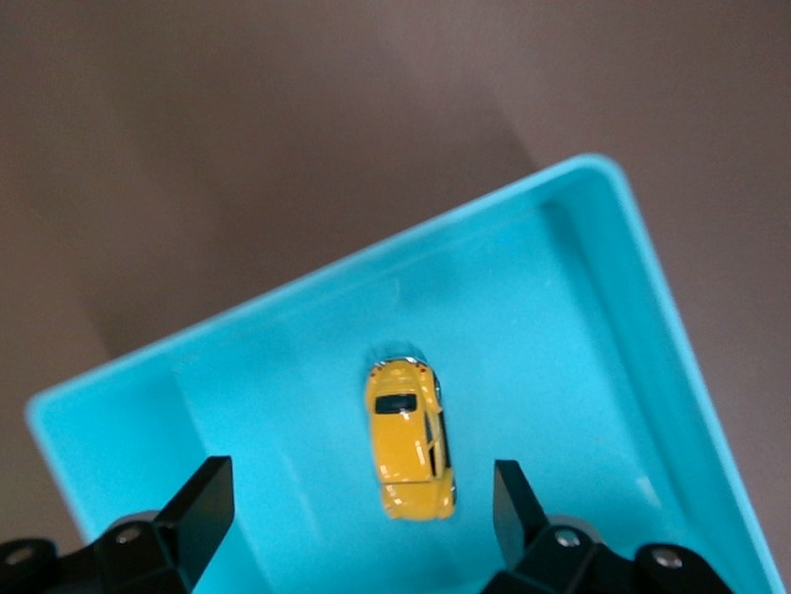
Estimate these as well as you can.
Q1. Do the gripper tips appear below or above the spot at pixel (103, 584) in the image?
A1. Above.

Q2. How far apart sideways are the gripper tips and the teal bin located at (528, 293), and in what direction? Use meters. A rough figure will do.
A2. Right 0.09 m.

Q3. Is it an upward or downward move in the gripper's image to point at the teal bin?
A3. Up.

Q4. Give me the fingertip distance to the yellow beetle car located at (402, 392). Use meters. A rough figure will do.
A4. Approx. 0.12 m.

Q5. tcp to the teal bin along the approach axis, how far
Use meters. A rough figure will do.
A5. Approx. 0.13 m.

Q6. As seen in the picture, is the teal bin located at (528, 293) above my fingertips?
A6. Yes.

